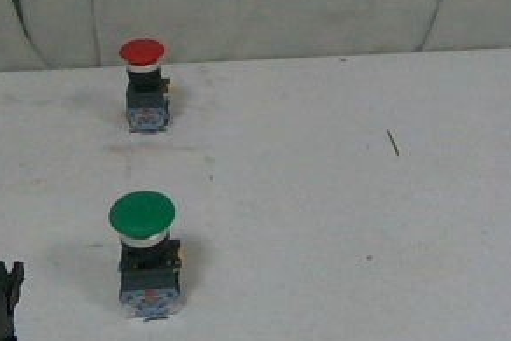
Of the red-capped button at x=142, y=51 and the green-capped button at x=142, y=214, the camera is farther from the red-capped button.
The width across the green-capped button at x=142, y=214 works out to four centimetres.
